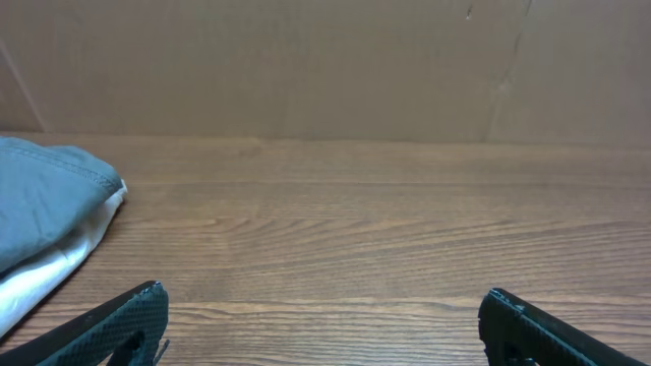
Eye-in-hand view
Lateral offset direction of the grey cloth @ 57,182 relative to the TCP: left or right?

left

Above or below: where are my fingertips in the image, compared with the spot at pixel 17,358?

above

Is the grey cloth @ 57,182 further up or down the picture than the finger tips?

up

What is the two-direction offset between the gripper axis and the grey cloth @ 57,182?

24.4 cm left; 5.7 cm down

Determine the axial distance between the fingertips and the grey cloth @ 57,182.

about 19.6 cm

